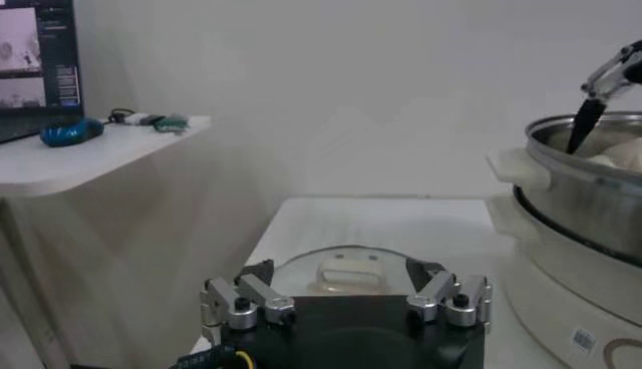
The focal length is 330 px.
the spot at pixel <66, 311> farther than the cover seen at <346, 272> by (centimetres): 65.2
d_depth(the spot at pixel <501, 155>, the steamer seen at <591, 202>) (centimetres): 9.7
the spot at pixel <318, 54> depth (from camera) (centimetres): 66.3
estimated depth of the spot at pixel <620, 347> (centimetres): 28.2
